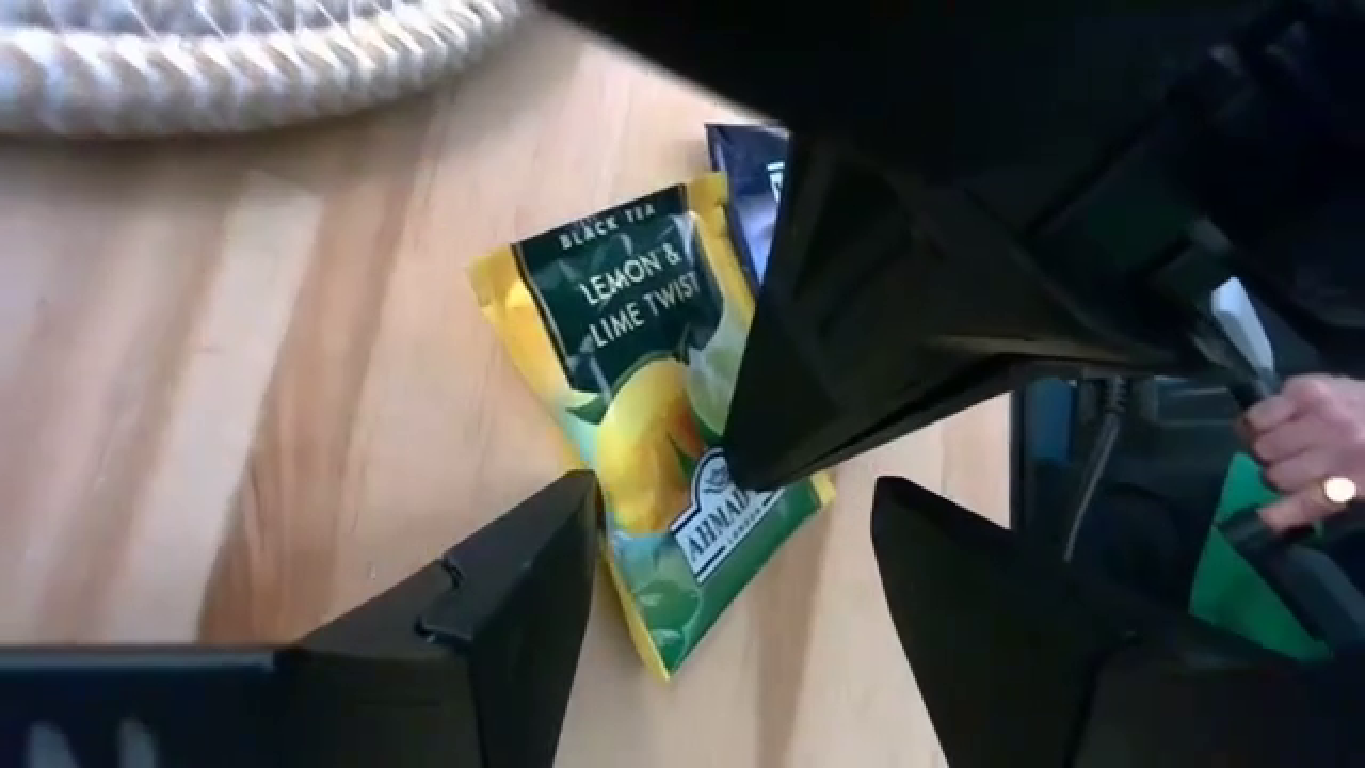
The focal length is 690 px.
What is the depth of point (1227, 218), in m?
0.061
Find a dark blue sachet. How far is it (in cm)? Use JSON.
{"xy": [743, 165], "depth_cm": 13.1}
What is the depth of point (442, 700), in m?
0.051
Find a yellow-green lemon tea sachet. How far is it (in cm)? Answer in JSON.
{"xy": [619, 406], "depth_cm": 10.7}
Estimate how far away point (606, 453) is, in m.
0.105
